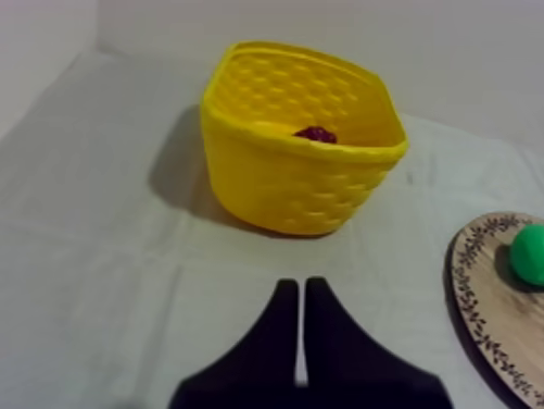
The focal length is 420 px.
Q1. Estimate, in the real 3D scene, the distance from the surface at 497,208 to the basket @ 295,174. (Unit: mm)
A1. Roughly 343 mm

Q2. Estimate, in the real 3D scene, the distance from the surface at 60,287 to the surface at 311,146. (Unit: mm)
A2. Roughly 234 mm

Q3. Estimate, in the real 3D scene, the distance from the surface at 229,36 to the surface at 115,252. (Unit: mm)
A3. Roughly 428 mm

Q4. Estimate, in the real 3D scene, the distance from the surface at 127,99 to the surface at 305,59. (Unit: mm)
A4. Roughly 252 mm

